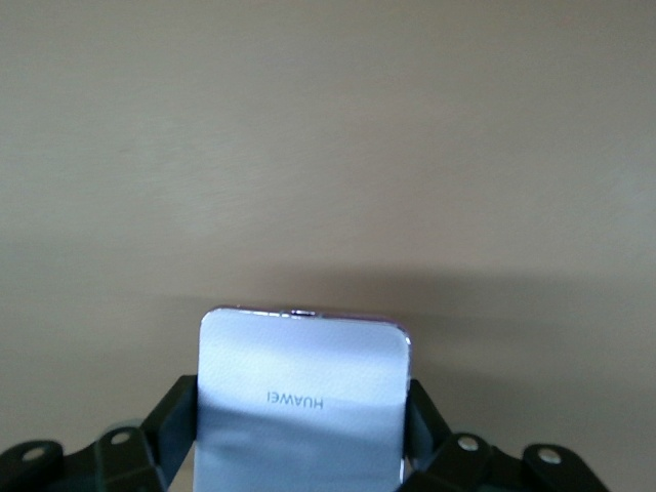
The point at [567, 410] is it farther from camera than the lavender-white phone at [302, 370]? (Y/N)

Y.

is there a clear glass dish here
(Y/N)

N.

